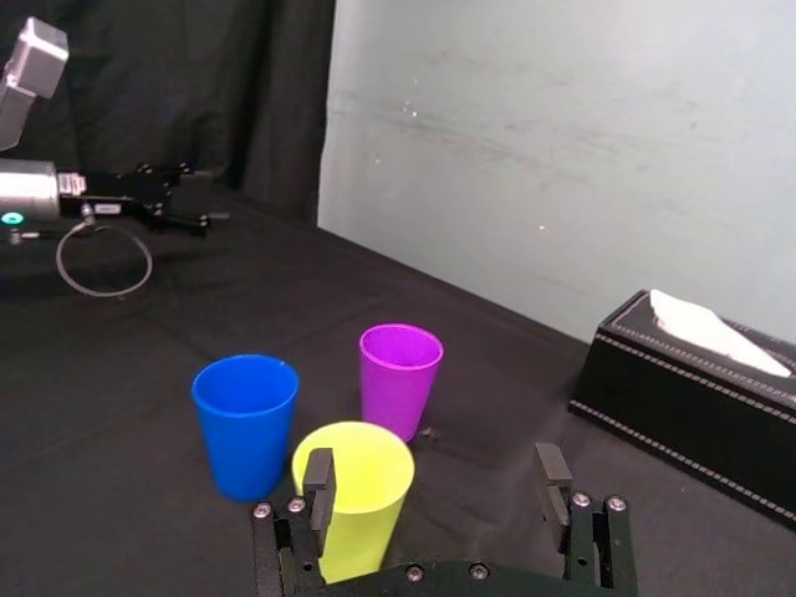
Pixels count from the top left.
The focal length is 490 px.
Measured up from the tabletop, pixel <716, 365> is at 10 cm.
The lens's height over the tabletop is 28 cm.
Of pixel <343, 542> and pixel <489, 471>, pixel <343, 542> is higher.
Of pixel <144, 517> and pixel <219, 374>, pixel <144, 517> is lower.
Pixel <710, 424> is 5 cm above the tabletop.
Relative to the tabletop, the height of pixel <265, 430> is 7 cm.
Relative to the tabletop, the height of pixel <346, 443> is 7 cm.
